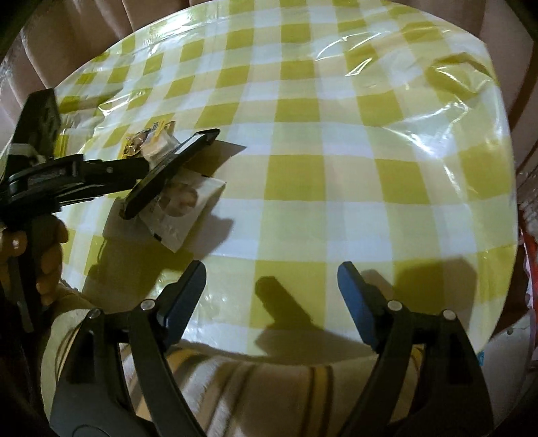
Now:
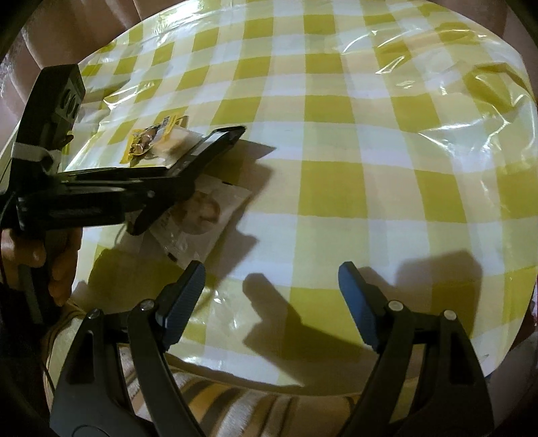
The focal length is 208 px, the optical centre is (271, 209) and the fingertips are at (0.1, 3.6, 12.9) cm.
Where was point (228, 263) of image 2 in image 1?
[204, 241]
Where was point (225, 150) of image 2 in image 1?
[203, 149]
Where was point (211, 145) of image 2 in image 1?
[191, 145]
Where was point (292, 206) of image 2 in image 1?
[259, 193]
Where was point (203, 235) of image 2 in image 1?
[183, 216]
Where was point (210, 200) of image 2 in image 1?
[190, 190]
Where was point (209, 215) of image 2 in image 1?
[189, 201]
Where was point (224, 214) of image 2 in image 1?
[201, 200]
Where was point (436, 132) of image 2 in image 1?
[399, 124]
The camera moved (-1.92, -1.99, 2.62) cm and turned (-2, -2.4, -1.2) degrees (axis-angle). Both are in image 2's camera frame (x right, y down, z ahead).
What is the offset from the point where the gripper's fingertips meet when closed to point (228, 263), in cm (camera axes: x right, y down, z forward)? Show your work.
Same point in image 1: (204, 241)
Lens distortion: small
Without the rotation = (204, 241) rotated by (2, 2.4, 1.2) degrees = (213, 232)
Shift in y = 232 − 263 = -31 px
Pixels from centre = 232 − 209 = 23 px
Depth = (focal length × move down − pixels from centre × move ahead) / shift = (208 × (-1.99) − 23 × 2.62) / (-31) = (-413.92 − 60.26) / (-31) = -474.18 / (-31) = 15.3 cm
Right of the camera ≈ -3.3 cm
Down from the camera ≈ 4.1 cm
Offset = (right, down, depth) − fingertips = (-3.3, 4.1, 15.3) − (0.1, 3.6, 12.9) = (-3.4, 0.5, 2.4) cm
Between the fingers? no
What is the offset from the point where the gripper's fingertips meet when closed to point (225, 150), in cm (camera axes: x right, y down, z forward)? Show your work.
Same point in image 1: (203, 149)
Lens distortion: too large to triangulate
Depth by eye ≈ 17.4 cm
Right of the camera ≈ -4.1 cm
Down from the camera ≈ -5.2 cm
Offset = (right, down, depth) − fingertips = (-4.1, -5.2, 17.4) − (0.1, 3.6, 12.9) = (-4.2, -8.8, 4.5) cm
Between the fingers? no
